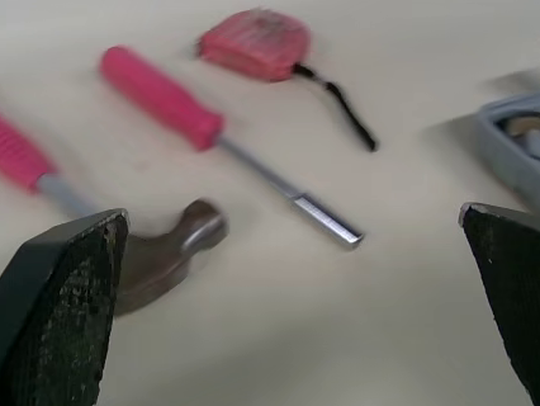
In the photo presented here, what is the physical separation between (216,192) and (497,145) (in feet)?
0.456

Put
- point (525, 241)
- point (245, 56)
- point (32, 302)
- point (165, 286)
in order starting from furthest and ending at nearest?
point (245, 56)
point (165, 286)
point (525, 241)
point (32, 302)

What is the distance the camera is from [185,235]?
0.187m

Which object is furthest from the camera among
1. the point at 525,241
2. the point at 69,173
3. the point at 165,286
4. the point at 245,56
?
the point at 245,56

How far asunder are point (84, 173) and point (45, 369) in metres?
0.173

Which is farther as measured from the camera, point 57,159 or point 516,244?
point 57,159

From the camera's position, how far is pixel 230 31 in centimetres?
28.4

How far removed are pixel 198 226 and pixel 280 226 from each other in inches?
1.68

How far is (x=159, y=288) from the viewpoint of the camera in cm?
18.1

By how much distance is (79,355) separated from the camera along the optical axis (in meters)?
0.076

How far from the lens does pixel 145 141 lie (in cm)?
24.7

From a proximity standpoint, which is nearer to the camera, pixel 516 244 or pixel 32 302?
pixel 32 302

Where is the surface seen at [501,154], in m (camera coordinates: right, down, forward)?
(0.113, -0.024, 0.245)

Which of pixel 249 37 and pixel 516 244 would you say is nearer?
pixel 516 244

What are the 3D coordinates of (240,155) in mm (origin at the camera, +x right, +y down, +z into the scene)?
(-14, -23, 239)

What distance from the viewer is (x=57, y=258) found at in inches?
2.75

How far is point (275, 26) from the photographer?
0.973 ft

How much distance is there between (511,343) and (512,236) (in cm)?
1.9

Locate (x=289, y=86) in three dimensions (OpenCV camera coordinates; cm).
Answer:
(1.2, -6.9, 29.3)

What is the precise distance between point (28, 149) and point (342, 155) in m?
0.148

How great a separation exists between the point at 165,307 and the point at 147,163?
0.079 metres

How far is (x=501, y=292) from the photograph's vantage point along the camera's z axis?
0.303 feet

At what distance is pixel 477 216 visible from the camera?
0.100 meters
